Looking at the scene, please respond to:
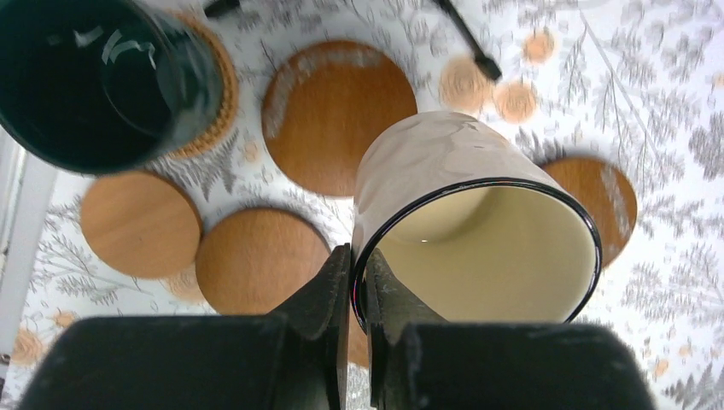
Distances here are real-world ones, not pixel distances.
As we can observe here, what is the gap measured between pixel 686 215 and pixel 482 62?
0.736 ft

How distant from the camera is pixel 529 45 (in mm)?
255

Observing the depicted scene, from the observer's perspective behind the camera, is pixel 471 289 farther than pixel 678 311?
No

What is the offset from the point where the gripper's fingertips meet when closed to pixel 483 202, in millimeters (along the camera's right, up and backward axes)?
(63, 22, -37)

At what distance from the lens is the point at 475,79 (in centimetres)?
26.1

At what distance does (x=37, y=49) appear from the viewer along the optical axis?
182mm

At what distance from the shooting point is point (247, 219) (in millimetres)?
277

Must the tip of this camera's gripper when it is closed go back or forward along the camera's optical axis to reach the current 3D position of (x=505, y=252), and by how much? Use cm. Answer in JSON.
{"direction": "forward", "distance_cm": 2.0}

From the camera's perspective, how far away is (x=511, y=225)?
0.170 m

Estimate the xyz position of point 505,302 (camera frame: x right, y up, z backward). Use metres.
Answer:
(0.061, -0.040, -0.156)

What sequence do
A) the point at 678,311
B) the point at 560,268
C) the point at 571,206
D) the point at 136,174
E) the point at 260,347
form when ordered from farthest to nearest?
the point at 678,311
the point at 136,174
the point at 560,268
the point at 571,206
the point at 260,347

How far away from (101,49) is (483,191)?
242 millimetres

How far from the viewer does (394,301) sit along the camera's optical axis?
8.8 centimetres

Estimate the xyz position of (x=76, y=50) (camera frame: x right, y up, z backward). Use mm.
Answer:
(-163, 90, -206)

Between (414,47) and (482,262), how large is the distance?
159mm

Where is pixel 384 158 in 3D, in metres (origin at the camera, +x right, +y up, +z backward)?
(0.009, 0.022, -0.159)

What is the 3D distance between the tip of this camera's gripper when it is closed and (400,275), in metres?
0.035

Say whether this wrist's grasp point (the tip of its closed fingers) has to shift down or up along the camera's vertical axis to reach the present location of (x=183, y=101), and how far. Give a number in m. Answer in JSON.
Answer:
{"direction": "up", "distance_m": 0.071}

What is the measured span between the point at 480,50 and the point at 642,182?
0.174m

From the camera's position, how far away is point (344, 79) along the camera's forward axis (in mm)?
247

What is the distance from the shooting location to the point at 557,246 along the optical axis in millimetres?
144

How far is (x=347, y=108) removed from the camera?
0.254 metres

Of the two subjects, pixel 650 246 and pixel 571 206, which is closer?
pixel 571 206

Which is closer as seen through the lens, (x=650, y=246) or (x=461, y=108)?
(x=461, y=108)

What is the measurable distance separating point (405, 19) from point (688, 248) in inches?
12.12

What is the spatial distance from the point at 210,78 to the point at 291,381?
0.722 ft

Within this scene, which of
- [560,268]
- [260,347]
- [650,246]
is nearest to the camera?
[260,347]
